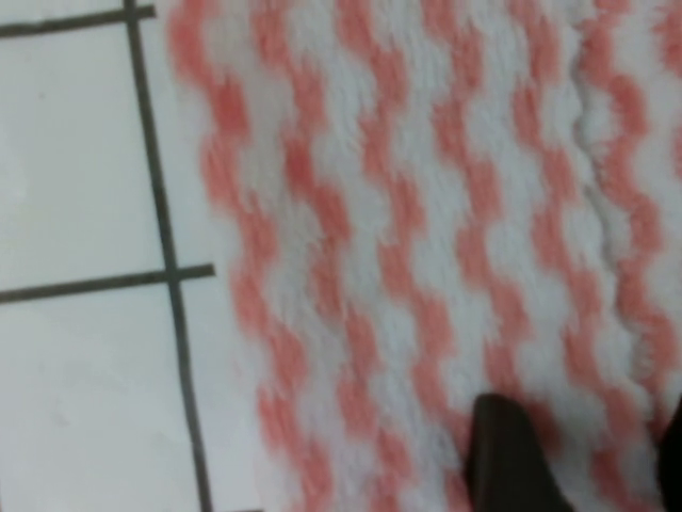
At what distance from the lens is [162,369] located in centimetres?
12.4

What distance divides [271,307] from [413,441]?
36mm

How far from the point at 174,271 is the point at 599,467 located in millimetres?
87

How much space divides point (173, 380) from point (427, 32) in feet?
0.26

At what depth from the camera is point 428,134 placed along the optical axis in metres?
0.12

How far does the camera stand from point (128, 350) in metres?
0.12

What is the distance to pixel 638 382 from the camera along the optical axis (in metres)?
0.12

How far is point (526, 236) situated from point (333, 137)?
0.04 metres

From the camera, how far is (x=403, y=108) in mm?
115

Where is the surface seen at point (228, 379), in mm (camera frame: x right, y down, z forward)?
(-21, 21, 125)

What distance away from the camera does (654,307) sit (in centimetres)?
11.9

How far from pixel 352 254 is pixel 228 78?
0.122 feet

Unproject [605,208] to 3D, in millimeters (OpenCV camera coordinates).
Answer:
(48, -11, 118)

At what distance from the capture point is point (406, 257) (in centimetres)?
11.7

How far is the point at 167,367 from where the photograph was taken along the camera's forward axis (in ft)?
0.41

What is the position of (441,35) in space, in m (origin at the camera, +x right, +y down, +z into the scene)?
(0.018, -0.041, 0.114)

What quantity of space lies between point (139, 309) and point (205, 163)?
3.1 centimetres

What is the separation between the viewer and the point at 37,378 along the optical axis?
0.407ft
